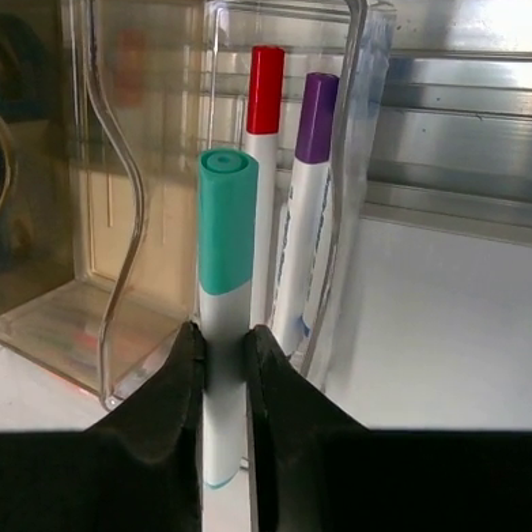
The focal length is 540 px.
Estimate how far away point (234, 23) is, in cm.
20.9
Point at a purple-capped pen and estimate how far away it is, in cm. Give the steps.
Pixel: (308, 181)
Edge pixels: (287, 211), (321, 217)
Span in pixels = √((321 - 287)² + (217 - 211)²) = 35 px
Real span ≈ 1.3 cm
Distance from the camera = focal length · real span / span in pixels = 540 · 1.3 / 35 = 20.1 cm
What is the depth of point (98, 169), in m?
0.268
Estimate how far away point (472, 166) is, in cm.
18.7
